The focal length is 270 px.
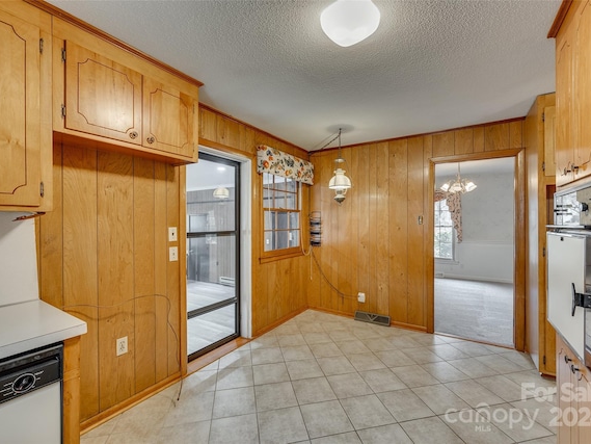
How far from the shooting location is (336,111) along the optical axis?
2.66 m

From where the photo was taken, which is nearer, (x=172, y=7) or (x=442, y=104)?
(x=172, y=7)

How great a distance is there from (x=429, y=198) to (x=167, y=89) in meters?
2.97

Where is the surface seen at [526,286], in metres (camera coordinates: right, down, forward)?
(2.39, 0.67, 2.78)

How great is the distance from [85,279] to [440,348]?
329cm

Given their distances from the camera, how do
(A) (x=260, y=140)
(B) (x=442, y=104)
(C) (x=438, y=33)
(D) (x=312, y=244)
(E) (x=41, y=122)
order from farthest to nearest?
(D) (x=312, y=244), (A) (x=260, y=140), (B) (x=442, y=104), (C) (x=438, y=33), (E) (x=41, y=122)

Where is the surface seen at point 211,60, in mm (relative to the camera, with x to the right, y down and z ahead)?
(-580, -1110, 1847)

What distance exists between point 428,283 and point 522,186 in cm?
144

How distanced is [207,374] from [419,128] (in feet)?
11.2

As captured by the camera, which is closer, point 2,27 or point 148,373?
point 2,27

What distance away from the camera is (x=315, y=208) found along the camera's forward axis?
164 inches

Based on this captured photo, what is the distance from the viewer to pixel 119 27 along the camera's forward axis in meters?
1.54

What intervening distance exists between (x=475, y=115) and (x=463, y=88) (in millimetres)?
740

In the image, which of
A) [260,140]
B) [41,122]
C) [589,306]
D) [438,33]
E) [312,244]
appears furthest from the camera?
[312,244]

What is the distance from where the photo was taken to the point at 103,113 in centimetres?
157

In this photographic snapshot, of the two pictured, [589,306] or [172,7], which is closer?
[589,306]

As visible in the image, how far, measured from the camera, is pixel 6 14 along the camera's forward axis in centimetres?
123

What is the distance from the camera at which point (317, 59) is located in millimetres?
1808

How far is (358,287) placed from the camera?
3.79 m

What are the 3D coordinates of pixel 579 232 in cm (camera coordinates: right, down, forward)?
(124, 4, 117)

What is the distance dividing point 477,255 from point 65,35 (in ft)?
24.9

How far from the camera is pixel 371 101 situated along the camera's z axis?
8.00 ft
